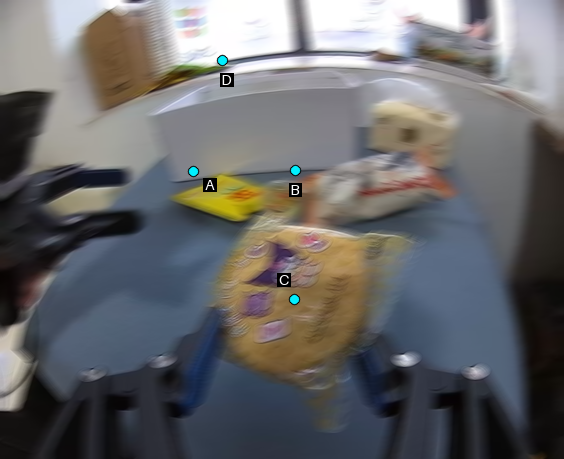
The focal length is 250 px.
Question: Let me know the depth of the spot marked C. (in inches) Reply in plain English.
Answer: About 4.0 in from the camera.

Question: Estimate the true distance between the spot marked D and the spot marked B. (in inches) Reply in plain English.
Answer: Around 37.7 in, point to point.

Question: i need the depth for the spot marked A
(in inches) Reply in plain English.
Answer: Around 14.6 in.

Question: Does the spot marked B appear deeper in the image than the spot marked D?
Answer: no

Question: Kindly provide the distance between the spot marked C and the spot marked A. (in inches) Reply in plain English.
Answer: I'd say 12.9 in.

